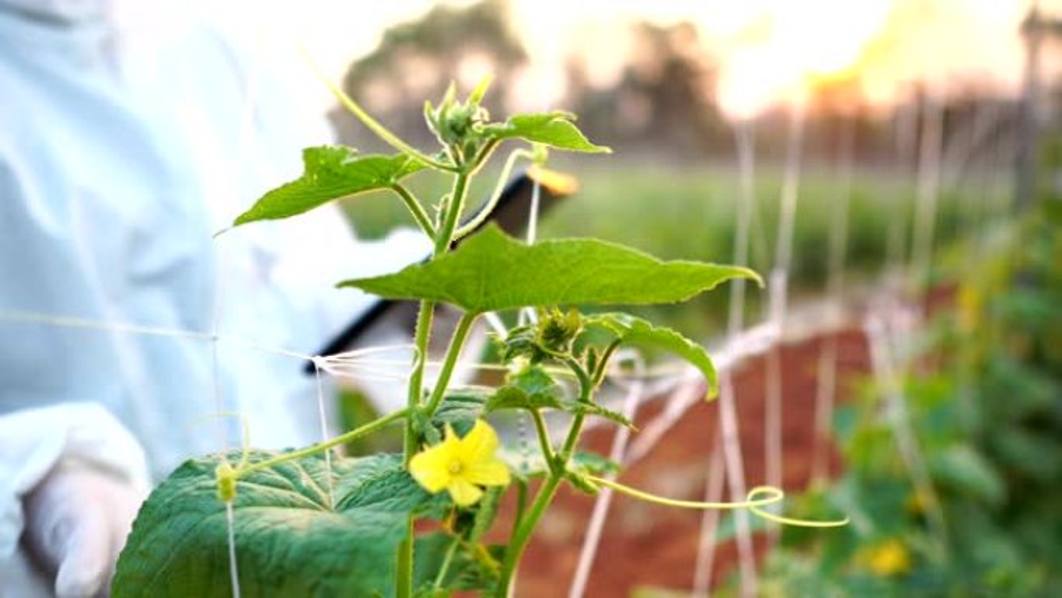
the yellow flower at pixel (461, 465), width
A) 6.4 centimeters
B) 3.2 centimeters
B
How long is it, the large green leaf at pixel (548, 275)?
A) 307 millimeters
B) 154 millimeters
B
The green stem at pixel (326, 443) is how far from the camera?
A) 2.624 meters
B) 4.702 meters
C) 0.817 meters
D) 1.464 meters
C
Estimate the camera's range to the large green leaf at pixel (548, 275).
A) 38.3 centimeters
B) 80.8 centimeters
B
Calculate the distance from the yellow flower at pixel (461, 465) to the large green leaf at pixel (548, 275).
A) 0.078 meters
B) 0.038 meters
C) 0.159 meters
A
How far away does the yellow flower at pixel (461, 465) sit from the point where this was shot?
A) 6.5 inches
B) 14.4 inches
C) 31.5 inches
C
